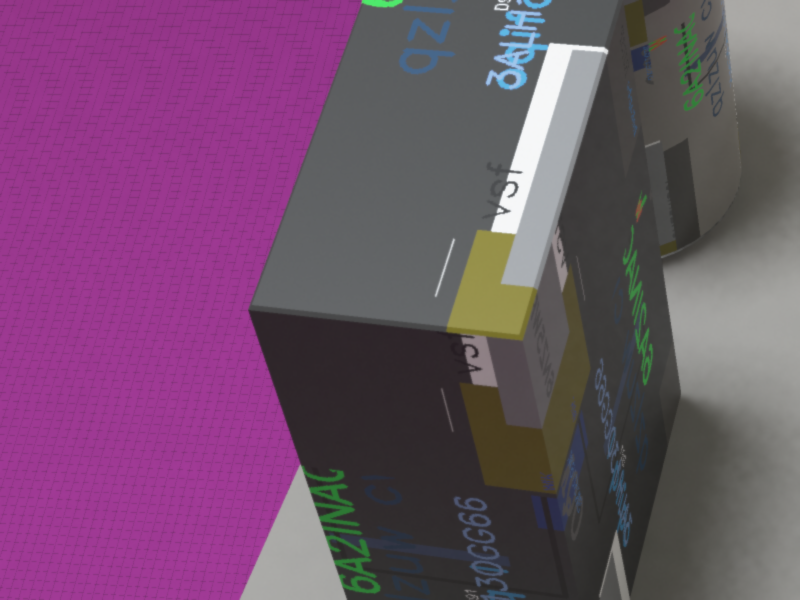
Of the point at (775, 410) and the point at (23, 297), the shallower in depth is the point at (775, 410).
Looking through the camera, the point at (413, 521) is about 0.619 m away.
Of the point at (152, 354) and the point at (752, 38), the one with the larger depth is the point at (152, 354).
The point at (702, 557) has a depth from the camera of 0.688 m.
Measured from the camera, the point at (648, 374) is 0.676 m away.
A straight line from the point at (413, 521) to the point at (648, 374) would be 0.088 m long.
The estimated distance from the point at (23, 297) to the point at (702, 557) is 1.742 m.
